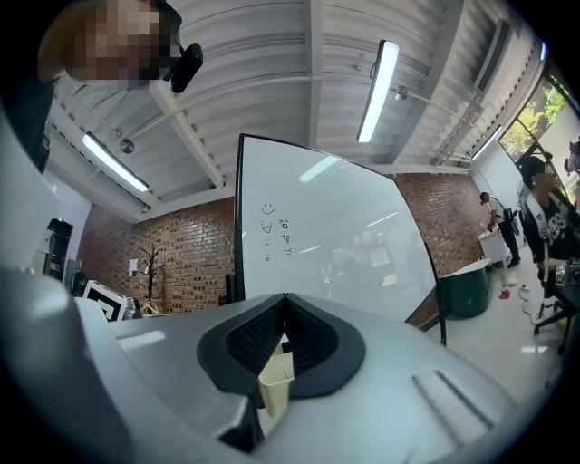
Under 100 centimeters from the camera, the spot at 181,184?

No

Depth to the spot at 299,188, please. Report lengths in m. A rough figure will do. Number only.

0.43

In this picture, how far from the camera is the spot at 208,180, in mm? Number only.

1871

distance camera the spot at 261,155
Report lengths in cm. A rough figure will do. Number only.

44

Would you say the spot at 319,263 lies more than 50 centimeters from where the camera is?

No

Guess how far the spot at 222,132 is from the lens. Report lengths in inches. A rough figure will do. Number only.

50

